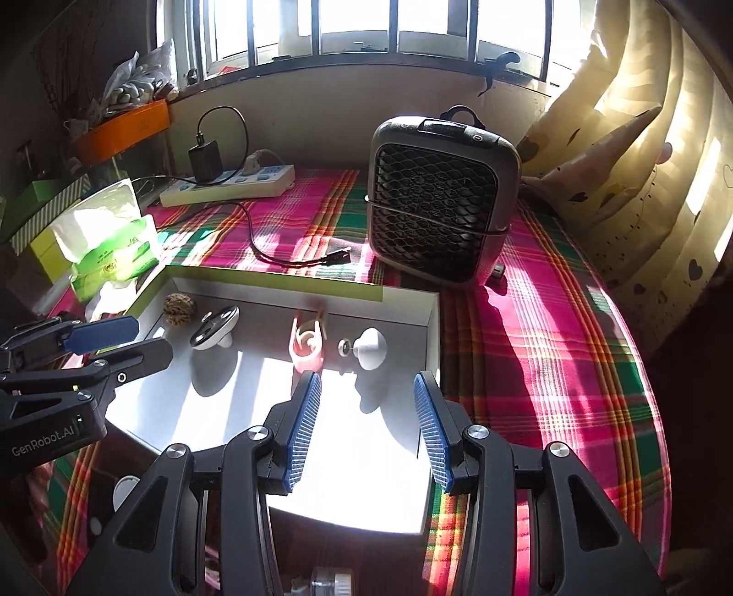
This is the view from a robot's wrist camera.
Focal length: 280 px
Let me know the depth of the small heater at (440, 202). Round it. 18 cm.
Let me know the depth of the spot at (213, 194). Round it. 38 cm.
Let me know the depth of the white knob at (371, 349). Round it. 17 cm.
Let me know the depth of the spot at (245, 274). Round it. 20 cm.
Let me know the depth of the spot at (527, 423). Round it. 15 cm.
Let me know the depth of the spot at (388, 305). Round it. 20 cm.
